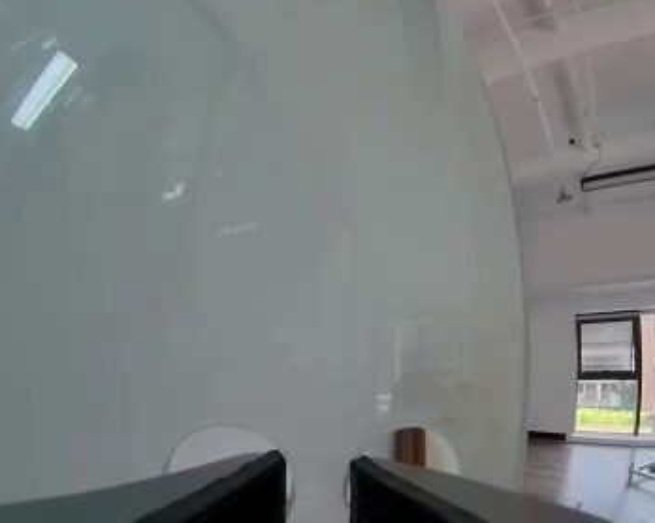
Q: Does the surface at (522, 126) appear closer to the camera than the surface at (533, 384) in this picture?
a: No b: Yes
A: b: Yes
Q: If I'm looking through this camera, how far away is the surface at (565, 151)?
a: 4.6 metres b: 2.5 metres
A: b: 2.5 metres
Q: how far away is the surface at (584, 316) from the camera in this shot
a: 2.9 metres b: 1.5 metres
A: a: 2.9 metres
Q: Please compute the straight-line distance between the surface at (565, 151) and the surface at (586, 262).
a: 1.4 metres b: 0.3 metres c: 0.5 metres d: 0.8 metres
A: a: 1.4 metres
